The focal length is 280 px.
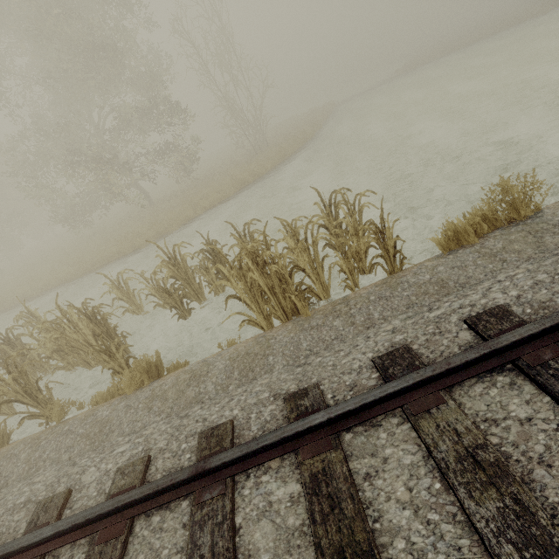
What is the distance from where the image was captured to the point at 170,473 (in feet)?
8.27

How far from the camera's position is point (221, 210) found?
48.1 ft

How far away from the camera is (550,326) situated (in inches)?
87.7

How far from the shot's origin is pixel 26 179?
722 inches

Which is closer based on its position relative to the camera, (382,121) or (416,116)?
(416,116)

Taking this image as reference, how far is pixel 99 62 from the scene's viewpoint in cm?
1609

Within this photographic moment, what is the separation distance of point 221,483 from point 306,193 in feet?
34.7

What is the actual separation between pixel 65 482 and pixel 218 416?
6.47ft

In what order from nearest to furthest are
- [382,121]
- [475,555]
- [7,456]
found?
1. [475,555]
2. [7,456]
3. [382,121]

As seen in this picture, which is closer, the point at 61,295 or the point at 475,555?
the point at 475,555

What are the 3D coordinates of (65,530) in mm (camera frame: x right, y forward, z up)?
(-1930, 2516, -2260)

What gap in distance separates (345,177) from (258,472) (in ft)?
35.1

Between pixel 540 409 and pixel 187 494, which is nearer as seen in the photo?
pixel 540 409

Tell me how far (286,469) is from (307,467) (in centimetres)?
23

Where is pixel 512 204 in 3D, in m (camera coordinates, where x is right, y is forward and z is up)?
(3.42, 4.11, 1.10)

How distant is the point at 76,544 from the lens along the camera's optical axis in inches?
102

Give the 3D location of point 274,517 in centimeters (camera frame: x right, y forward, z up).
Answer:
(-4, 214, -182)

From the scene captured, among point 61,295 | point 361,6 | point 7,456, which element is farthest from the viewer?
point 361,6

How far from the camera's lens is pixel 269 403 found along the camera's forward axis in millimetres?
2980

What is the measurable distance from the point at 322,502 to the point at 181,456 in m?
1.59

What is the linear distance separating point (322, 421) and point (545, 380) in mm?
1710

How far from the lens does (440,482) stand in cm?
192

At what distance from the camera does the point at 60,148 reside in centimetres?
1820
